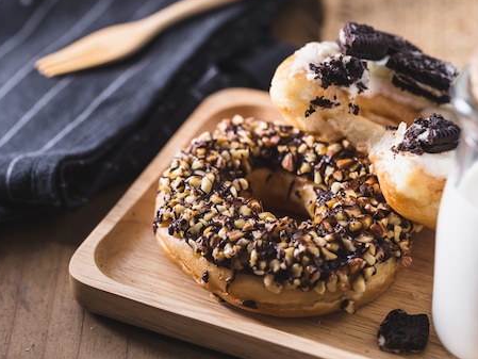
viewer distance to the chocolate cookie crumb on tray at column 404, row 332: 42.3 cm.
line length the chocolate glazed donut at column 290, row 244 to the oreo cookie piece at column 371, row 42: 8.6 cm.
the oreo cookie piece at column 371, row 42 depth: 45.7 cm.
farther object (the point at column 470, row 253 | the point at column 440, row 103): The point at column 440, row 103.
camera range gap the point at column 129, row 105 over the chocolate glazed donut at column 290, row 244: 11.4 cm.
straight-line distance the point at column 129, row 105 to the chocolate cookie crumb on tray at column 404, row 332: 17.9 cm.
